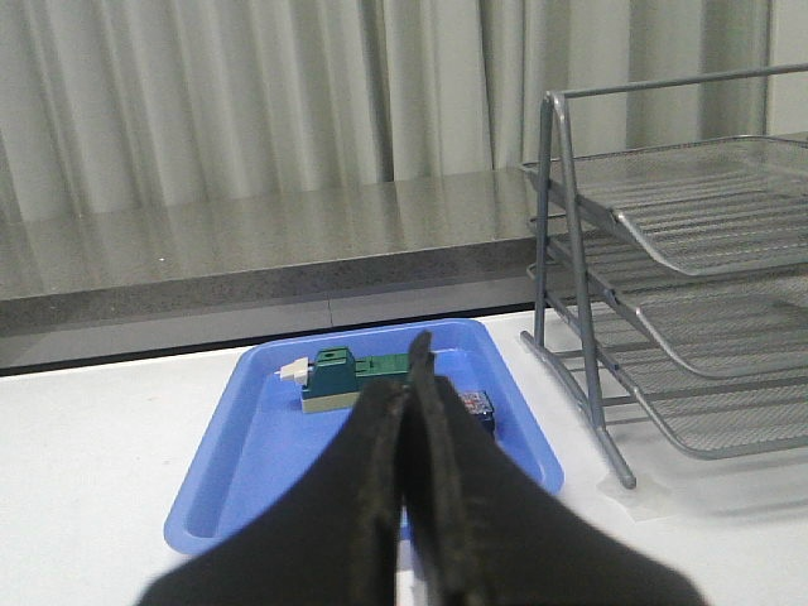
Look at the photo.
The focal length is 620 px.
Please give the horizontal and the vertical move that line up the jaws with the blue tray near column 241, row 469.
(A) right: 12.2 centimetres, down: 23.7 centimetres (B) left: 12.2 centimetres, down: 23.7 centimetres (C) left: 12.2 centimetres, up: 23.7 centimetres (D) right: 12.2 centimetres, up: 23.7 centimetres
B

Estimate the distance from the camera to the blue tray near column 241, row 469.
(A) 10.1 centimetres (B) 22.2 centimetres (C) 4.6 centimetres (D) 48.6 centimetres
D

